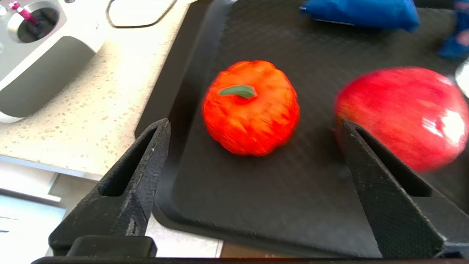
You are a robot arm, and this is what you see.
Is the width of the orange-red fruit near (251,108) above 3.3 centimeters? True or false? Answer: true
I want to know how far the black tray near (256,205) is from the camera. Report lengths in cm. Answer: 20.6 centimeters
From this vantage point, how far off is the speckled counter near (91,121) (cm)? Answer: 26.5 centimeters
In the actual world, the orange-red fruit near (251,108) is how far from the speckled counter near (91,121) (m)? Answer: 0.193 meters
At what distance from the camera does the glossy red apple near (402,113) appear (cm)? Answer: 15.3 centimeters
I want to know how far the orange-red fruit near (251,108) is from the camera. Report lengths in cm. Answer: 18.0 centimeters
